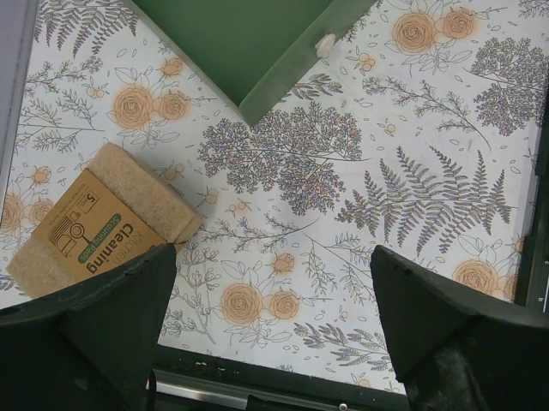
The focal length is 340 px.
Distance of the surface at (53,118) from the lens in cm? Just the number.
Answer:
33.6
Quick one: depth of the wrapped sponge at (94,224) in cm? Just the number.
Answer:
27.3
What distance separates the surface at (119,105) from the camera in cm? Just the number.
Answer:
33.1
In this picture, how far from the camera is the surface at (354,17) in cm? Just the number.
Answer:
30.2
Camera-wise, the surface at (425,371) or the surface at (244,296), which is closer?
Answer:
surface at (425,371)
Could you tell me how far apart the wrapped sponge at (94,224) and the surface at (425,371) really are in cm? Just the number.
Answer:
26.4
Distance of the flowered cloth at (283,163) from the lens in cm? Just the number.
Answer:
31.6
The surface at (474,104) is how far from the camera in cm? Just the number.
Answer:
30.4
